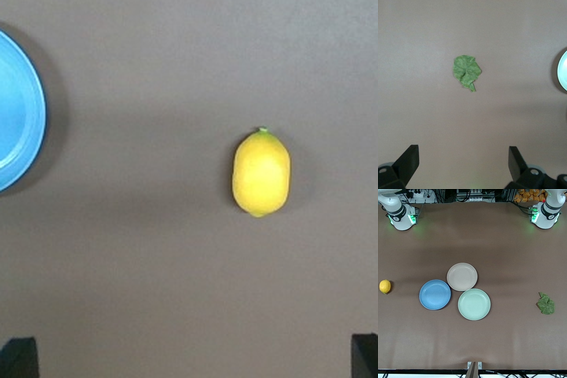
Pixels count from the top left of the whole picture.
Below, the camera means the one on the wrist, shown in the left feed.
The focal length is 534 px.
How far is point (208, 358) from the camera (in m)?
0.630
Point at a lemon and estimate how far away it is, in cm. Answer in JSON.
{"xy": [260, 171], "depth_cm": 52.3}
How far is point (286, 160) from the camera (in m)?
0.535
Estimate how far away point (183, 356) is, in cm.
63.0
